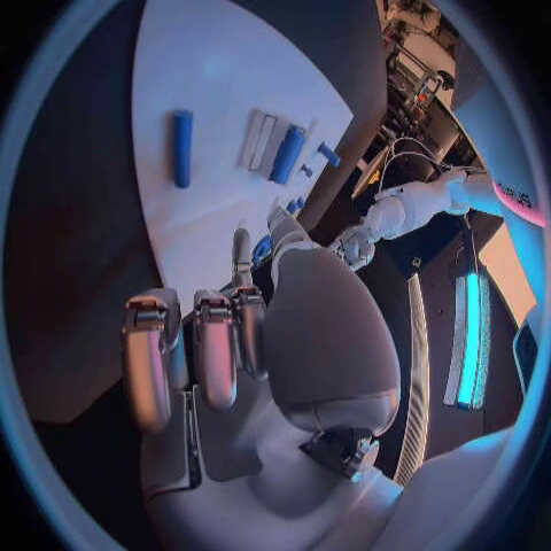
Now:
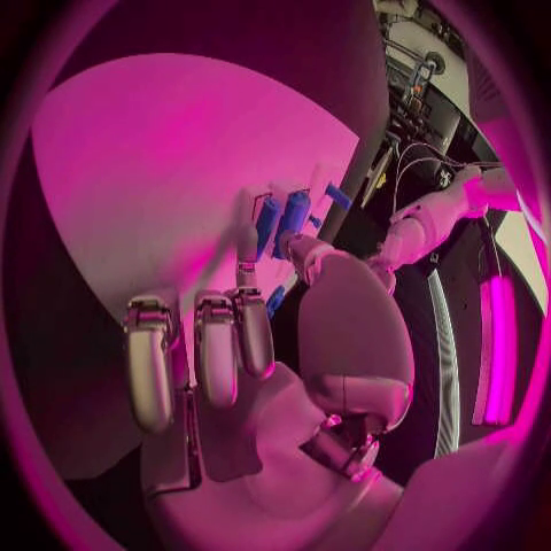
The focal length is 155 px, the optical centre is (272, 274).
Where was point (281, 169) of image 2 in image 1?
[286, 109]
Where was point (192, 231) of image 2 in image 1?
[215, 124]
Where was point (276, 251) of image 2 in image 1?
[273, 175]
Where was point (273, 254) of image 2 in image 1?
[271, 177]
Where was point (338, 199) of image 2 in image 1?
[328, 156]
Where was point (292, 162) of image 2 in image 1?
[294, 107]
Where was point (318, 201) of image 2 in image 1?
[312, 152]
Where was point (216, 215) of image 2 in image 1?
[234, 121]
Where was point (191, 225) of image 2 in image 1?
[216, 119]
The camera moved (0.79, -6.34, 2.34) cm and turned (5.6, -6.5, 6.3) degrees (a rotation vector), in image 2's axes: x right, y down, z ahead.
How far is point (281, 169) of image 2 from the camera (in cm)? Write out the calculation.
In image 1: (286, 109)
Lens distortion: too large to triangulate
Estimated depth ~ 13.0 cm
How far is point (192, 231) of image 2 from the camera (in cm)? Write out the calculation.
In image 1: (215, 124)
Lens distortion: too large to triangulate
Estimated depth ~ 9.5 cm
